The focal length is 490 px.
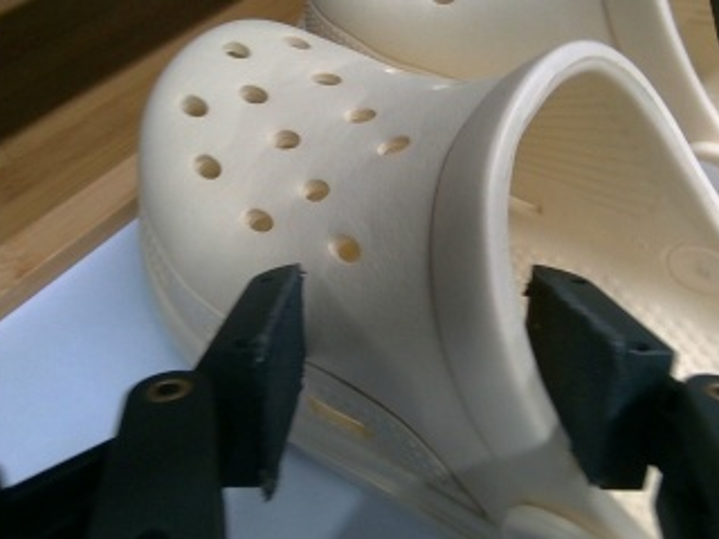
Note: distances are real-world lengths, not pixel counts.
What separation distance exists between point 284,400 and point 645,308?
126 mm

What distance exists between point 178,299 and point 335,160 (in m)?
0.055

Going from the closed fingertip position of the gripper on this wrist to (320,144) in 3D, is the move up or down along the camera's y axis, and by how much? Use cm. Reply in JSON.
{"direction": "up", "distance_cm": 3.6}

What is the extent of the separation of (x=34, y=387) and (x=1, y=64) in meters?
0.179

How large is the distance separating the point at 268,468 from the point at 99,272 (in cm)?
14.6

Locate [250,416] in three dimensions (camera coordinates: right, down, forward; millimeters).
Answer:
(-15, 20, 68)

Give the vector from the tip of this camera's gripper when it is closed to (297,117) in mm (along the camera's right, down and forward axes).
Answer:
(-29, -45, 11)

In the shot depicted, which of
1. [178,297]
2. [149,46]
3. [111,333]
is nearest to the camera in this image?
[178,297]

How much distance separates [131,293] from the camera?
18.1 cm

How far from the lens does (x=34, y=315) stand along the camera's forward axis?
177mm

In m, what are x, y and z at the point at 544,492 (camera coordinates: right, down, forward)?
(0.029, 0.036, 0.076)

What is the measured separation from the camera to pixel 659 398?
67mm

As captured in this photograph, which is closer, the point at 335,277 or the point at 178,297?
the point at 335,277

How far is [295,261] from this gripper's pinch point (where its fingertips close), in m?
0.030

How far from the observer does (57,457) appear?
0.499 feet

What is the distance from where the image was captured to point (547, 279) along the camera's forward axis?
9.3 cm

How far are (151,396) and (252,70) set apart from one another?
0.105m

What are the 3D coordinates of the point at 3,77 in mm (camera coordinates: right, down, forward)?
(-174, -94, 240)

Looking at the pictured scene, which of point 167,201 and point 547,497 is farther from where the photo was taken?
point 167,201

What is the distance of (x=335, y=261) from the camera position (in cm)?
9.8

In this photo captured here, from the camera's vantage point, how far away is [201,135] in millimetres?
123

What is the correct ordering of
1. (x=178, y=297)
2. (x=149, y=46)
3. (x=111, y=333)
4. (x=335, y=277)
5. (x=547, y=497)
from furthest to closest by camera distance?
(x=149, y=46), (x=111, y=333), (x=178, y=297), (x=335, y=277), (x=547, y=497)

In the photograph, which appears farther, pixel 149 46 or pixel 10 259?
pixel 149 46

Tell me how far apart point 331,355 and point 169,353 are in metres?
0.094

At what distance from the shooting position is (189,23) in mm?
261

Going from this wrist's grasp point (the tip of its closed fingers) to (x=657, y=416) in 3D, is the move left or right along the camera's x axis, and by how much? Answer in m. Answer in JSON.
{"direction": "right", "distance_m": 0.029}

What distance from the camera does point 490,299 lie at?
0.254 ft
